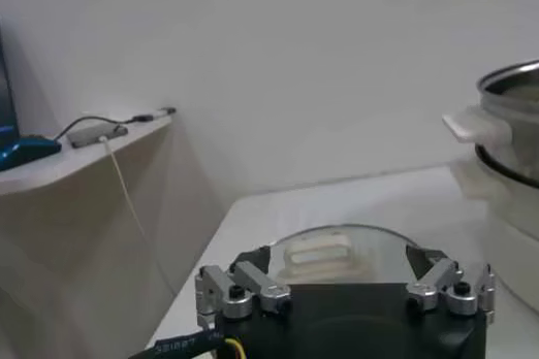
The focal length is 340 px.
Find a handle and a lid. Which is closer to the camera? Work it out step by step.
Handle: pixel (475, 126), depth ≈ 31.3 cm
Lid: pixel (346, 253), depth ≈ 41.5 cm
Compare the depths: 31.3 < 41.5
Closer: handle
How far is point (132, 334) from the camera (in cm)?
95.5
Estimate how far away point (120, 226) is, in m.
0.826
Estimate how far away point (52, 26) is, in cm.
67.5
